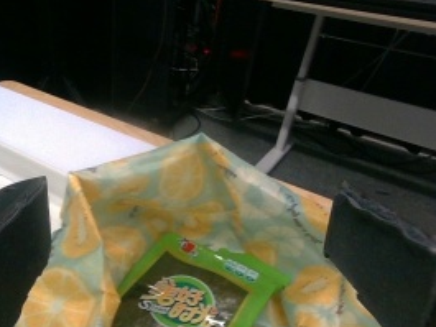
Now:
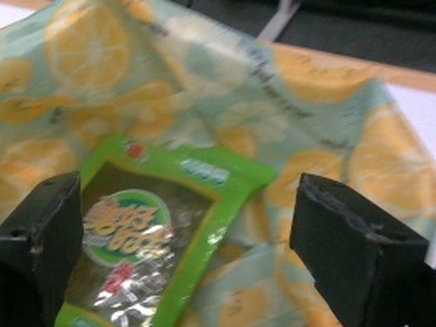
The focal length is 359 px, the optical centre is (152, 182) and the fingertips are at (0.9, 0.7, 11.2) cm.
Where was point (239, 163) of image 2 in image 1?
[264, 268]
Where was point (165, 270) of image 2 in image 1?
out of view
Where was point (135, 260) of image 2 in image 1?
out of view
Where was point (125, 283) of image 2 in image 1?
out of view
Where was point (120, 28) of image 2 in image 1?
[201, 165]
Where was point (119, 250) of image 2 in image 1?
[177, 318]
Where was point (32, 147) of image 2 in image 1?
[116, 231]
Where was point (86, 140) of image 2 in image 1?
[152, 233]
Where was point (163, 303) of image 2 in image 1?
out of view
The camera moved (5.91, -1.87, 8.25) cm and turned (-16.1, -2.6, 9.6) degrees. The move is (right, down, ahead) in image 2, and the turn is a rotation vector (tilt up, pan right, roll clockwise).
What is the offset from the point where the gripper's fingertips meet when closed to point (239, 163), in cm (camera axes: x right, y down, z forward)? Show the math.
In image 1: (264, 268)
Lens distortion: small
Corrected for the turn = (264, 268) rotated by (16.1, 2.6, -9.6) degrees = (284, 145)
Shift in x = 284 - 239 = 45 px
Pixels from centre = 284 - 152 = 132 px
Depth = (focal length × move right - pixels from centre × move ahead) / shift = (359 × 5.91 - 132 × 8.25) / 45 = (2121.69 - 1089) / 45 = 1032.69 / 45 = 22.9 cm
Right of the camera = (x - centre x) × depth / focal length = (239 - 152) × 22.9 / 359 = 5.5 cm
Down from the camera = (y - centre y) × depth / focal length = (163 - 182) × 22.9 / 359 = -1.2 cm
From the fingertips = (right, down, depth) - fingertips = (5.5, -1.2, 22.9) - (0.9, 0.7, 11.2) = (4.6, -1.9, 11.7) cm
Between the fingers? no
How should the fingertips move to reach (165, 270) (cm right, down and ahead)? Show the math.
In image 1: out of view, so can't triangulate
Estimated depth ≈ 18.7 cm
Right of the camera = (x - centre x) × depth / focal length = (165 - 152) × 18.7 / 359 = 0.7 cm
Down from the camera = (y - centre y) × depth / focal length = (270 - 182) × 18.7 / 359 = 4.6 cm
From the fingertips = (right, down, depth) - fingertips = (0.7, 4.6, 18.7) - (0.9, 0.7, 11.2) = (-0.2, 3.9, 7.5) cm
Between the fingers? no
